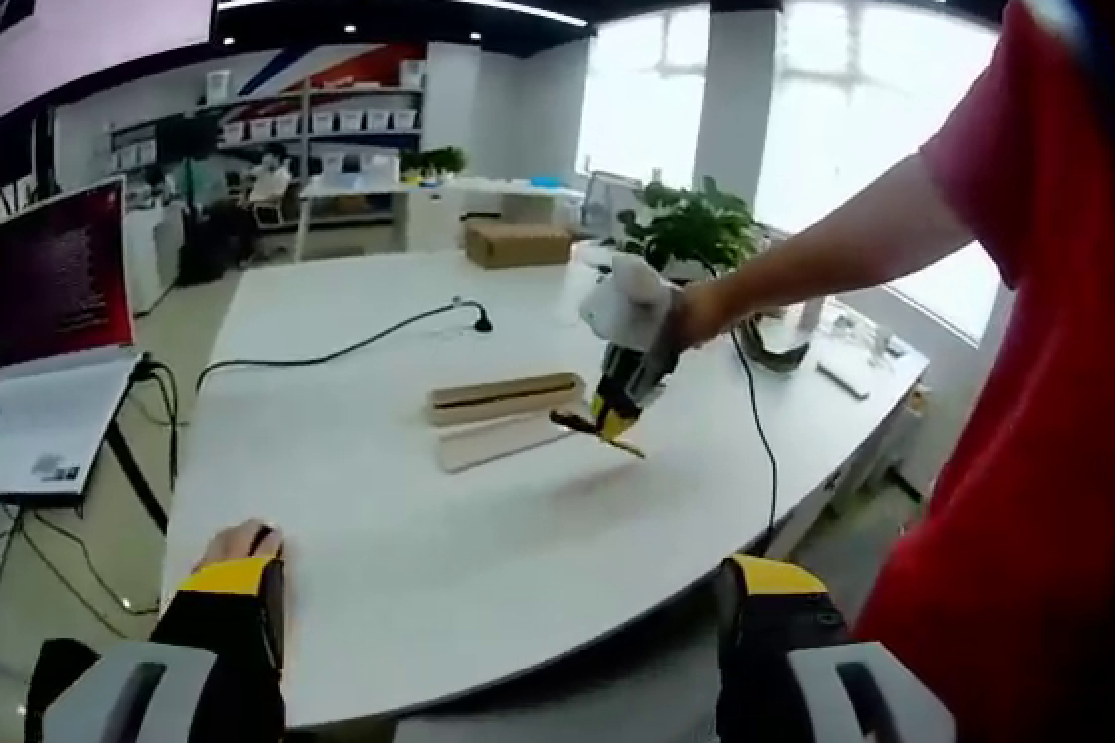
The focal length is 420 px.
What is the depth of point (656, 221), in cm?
112.3
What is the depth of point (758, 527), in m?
0.44
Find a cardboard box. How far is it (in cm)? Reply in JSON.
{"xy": [495, 247], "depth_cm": 116.2}
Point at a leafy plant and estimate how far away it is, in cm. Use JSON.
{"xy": [706, 227], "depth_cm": 102.9}
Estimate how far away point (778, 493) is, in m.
0.49
